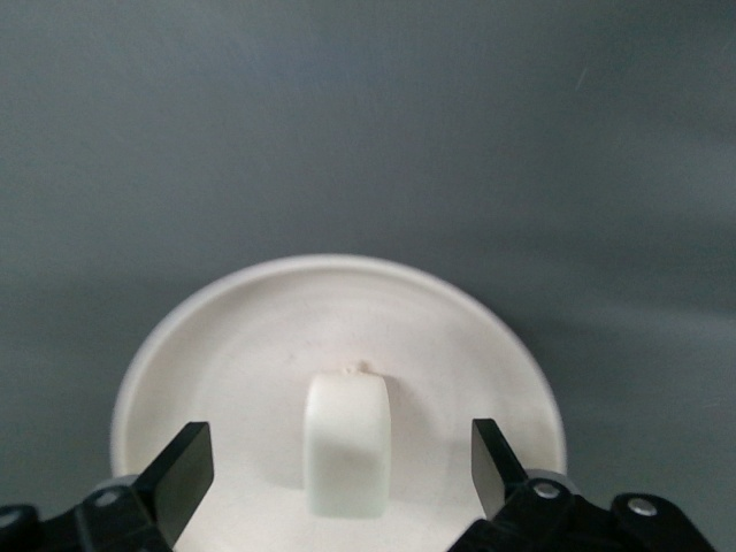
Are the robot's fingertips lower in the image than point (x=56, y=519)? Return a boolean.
False

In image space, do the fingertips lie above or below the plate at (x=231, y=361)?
Below

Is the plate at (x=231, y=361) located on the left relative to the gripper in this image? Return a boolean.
True

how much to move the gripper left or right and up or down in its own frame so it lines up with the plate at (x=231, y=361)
Left 54 millimetres and up 21 millimetres

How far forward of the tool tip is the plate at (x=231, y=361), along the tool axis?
43 millimetres

